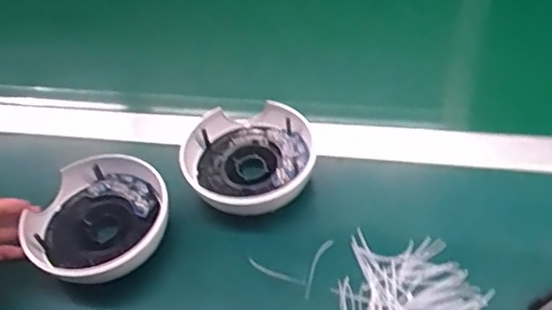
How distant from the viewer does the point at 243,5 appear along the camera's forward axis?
1.126 metres

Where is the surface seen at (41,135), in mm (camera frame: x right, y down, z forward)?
(-247, -20, 575)

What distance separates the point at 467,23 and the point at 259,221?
28.50 inches

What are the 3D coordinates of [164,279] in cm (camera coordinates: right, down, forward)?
(-8.9, 10.0, 43.8)

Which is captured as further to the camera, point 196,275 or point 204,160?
point 204,160

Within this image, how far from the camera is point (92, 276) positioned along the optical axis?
0.415 m

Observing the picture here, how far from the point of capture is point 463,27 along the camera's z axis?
1024mm

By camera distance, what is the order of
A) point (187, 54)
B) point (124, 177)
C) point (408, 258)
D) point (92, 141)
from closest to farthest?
point (408, 258) → point (124, 177) → point (92, 141) → point (187, 54)

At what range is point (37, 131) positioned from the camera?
0.577 metres

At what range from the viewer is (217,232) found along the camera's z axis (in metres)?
0.461

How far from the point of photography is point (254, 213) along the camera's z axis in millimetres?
459

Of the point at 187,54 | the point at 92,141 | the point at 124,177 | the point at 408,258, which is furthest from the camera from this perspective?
the point at 187,54

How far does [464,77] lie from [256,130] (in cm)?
70.9

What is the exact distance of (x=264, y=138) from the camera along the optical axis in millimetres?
510

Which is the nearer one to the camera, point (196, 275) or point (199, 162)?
point (196, 275)

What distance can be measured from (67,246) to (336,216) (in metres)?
0.228

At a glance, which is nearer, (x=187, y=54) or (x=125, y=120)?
(x=125, y=120)

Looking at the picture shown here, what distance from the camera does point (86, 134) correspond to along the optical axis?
569 mm

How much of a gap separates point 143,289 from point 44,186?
27.5 centimetres

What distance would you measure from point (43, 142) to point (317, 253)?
327 mm

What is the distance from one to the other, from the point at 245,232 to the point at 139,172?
109 millimetres

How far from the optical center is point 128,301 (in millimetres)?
435

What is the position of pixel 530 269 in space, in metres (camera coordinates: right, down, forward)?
(0.201, 0.091, 0.431)
